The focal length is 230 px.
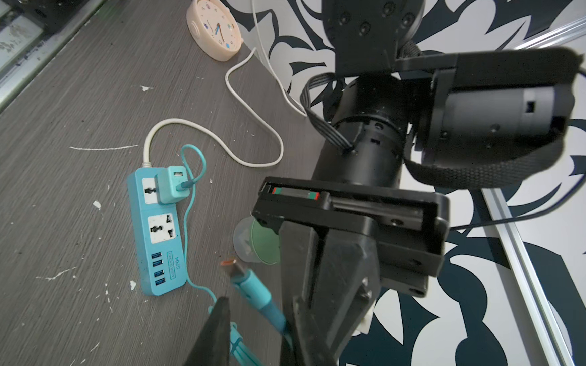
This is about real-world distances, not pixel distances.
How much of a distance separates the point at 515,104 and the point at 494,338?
526 mm

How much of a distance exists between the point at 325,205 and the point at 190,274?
301mm

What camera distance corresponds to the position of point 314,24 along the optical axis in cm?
63.3

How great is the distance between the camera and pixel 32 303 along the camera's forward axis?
0.202 meters

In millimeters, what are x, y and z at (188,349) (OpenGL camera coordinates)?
(-150, -222, -312)

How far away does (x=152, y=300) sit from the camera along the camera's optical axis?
290 mm

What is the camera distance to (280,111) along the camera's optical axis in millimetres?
664

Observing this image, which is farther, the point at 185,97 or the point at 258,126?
the point at 258,126

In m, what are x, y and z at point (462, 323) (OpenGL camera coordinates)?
(0.345, -0.270, -0.506)

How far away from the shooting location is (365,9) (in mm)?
136

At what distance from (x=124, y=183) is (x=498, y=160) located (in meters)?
0.388

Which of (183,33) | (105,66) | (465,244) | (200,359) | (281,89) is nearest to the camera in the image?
(200,359)

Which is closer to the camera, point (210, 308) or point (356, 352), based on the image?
point (210, 308)

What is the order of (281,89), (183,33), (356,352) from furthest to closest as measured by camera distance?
1. (281,89)
2. (356,352)
3. (183,33)

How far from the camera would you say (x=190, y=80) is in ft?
1.399

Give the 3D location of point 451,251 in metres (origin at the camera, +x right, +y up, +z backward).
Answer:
(0.361, -0.148, -0.560)

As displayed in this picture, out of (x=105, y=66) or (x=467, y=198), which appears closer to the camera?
(x=105, y=66)

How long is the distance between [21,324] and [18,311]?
0.012 metres

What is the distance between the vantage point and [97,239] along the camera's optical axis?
10.02 inches

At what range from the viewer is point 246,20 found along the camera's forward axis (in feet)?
2.071

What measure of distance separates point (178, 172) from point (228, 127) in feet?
0.715

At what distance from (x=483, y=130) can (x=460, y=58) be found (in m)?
0.042

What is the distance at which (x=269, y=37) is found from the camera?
0.664 metres
